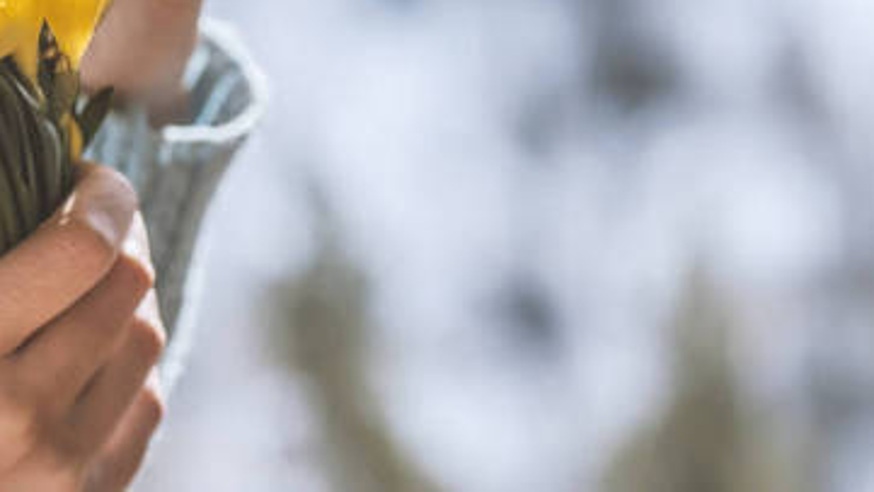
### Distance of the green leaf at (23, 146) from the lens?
18.9 in

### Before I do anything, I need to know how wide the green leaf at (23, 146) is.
0.3 in

